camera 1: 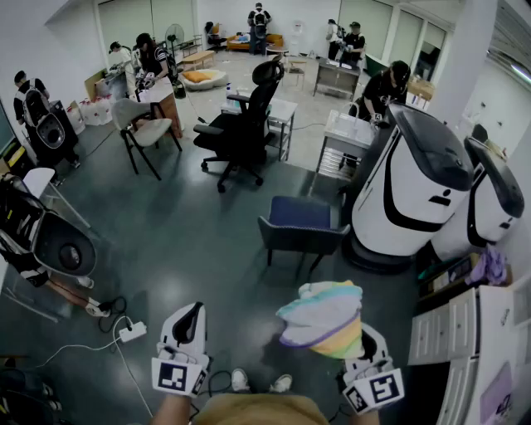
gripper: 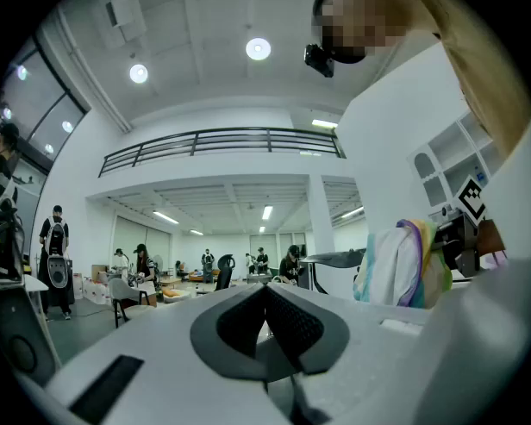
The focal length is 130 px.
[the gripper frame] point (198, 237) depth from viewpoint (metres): 6.8
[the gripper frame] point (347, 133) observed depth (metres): 2.3
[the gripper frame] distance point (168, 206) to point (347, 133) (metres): 5.0
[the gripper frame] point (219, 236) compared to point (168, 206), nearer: point (168, 206)
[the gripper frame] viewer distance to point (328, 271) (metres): 1.0
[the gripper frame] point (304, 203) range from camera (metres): 3.8
